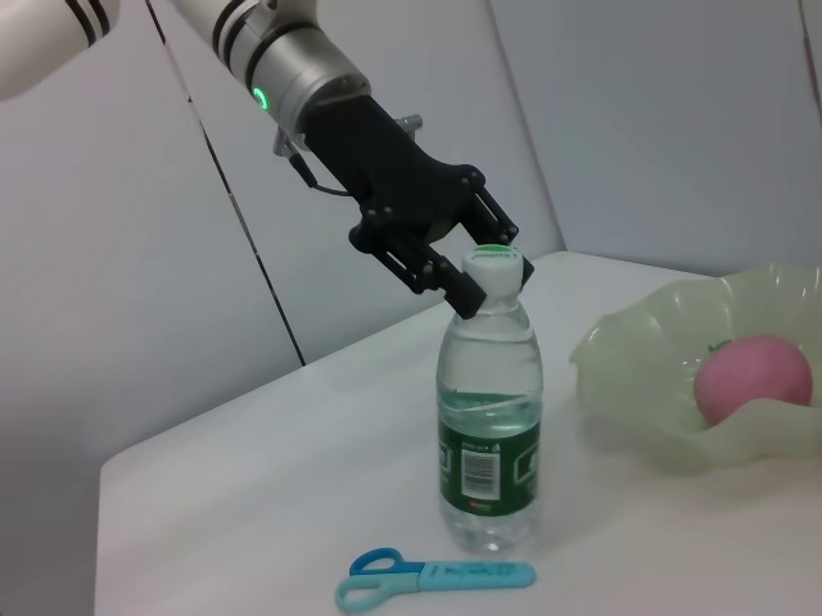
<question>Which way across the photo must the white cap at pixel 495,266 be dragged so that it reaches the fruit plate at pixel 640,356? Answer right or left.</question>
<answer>Right</answer>
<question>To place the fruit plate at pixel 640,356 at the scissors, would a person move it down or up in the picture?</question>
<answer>Down</answer>
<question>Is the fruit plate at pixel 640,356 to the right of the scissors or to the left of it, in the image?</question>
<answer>Right</answer>
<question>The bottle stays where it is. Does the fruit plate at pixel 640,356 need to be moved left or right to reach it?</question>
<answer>Left</answer>
